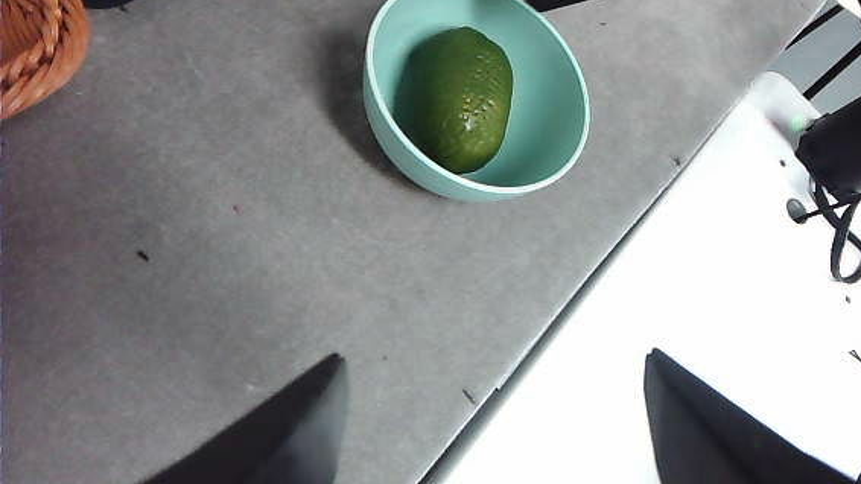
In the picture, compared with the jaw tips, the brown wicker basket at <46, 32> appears higher.
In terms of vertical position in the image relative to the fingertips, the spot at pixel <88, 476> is further down.
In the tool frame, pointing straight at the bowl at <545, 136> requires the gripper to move down.
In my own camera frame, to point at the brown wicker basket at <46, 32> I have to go up.
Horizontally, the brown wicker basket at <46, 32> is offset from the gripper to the left.
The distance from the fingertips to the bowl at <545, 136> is 26.0cm.
